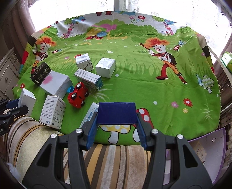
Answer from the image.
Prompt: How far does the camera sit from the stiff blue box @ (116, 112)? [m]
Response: Approximately 0.104 metres.

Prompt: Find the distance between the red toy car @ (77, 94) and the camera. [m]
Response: Approximately 0.180 metres.

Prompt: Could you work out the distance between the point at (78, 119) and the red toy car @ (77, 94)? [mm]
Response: Approximately 56 millimetres.

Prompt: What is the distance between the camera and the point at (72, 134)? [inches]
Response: Approximately 2.7 inches.

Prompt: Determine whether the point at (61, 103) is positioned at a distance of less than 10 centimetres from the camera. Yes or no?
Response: No.

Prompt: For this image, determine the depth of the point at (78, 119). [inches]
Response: Approximately 6.9 inches.

